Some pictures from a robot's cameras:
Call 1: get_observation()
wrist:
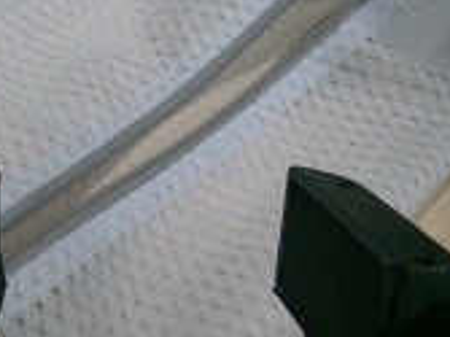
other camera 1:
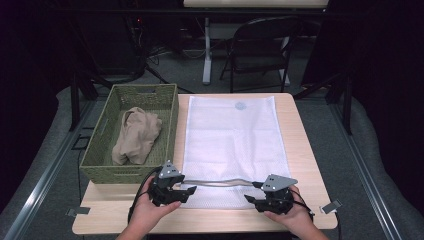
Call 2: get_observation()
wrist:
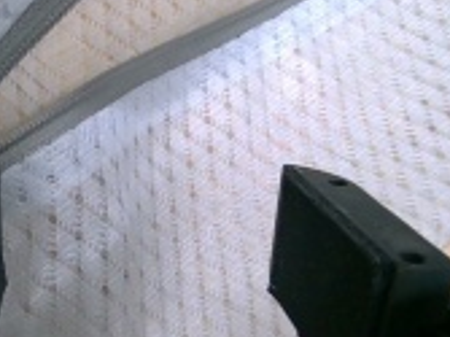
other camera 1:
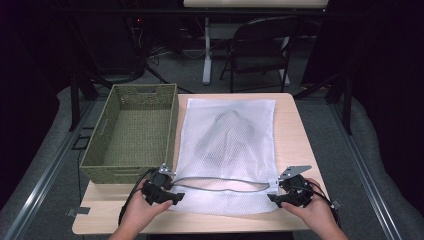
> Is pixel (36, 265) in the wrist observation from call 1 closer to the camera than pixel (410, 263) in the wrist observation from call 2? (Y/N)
N
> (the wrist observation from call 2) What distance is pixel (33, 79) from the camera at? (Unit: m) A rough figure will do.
0.14 metres
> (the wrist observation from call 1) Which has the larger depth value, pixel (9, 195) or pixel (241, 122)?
pixel (241, 122)
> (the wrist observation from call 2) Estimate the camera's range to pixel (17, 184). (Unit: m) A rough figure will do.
0.13 metres
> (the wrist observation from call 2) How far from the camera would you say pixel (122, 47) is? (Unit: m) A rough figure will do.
0.15 metres
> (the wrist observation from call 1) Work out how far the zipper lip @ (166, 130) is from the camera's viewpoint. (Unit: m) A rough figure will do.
0.22 metres
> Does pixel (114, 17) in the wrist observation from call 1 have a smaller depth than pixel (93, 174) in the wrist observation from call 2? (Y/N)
N
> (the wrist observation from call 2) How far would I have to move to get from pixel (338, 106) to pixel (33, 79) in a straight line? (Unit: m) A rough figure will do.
0.08 metres
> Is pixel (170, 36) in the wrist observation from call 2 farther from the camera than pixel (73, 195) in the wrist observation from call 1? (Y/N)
N
